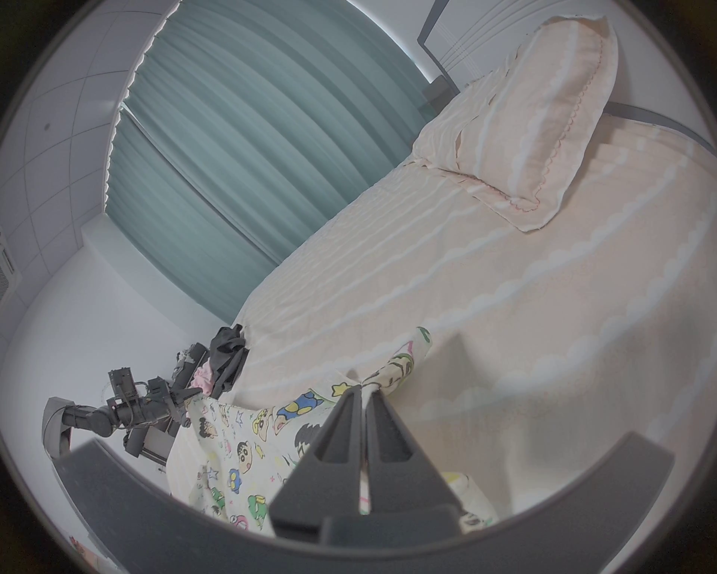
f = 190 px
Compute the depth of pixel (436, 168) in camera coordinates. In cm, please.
Around 43.6cm.
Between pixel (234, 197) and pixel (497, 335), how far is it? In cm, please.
Around 176.4cm.
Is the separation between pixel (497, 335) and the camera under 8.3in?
Yep.
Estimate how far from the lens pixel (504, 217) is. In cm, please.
Around 19.2cm.
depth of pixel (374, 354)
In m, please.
Around 0.208m.
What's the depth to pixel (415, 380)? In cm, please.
Around 15.5cm.
